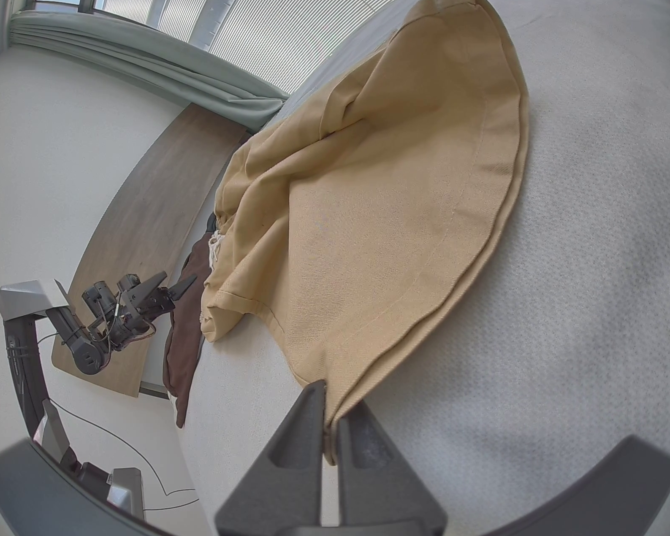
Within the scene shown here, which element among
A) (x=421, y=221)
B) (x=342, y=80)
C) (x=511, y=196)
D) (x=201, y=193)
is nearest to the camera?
(x=511, y=196)

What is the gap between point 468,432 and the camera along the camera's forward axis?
0.05 meters

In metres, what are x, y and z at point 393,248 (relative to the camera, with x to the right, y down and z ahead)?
(0.028, -0.009, 0.103)

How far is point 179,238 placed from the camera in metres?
0.82

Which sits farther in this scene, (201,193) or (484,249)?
(201,193)

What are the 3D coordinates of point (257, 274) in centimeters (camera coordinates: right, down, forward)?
(-6.7, 0.6, 18.3)

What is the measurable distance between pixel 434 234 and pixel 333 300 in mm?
60

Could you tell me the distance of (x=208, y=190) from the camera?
0.95 metres

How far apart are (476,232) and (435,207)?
0.96 inches

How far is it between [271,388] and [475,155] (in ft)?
0.59

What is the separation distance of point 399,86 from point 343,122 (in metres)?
0.05

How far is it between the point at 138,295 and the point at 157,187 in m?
0.85

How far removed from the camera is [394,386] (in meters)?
0.08

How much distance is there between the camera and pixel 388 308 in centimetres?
9.3

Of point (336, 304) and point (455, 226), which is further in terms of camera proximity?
point (336, 304)

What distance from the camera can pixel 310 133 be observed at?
0.16 m

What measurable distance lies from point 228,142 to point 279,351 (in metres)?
1.33

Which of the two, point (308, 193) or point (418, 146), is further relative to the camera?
point (308, 193)

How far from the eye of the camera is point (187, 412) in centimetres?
30.7

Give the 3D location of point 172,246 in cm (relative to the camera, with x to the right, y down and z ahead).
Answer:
(-69.5, -9.2, 79.7)

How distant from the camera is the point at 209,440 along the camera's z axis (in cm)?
18.8

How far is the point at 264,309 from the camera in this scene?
187 millimetres

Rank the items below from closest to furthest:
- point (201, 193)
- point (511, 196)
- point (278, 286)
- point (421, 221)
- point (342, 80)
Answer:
point (511, 196) < point (421, 221) < point (342, 80) < point (278, 286) < point (201, 193)
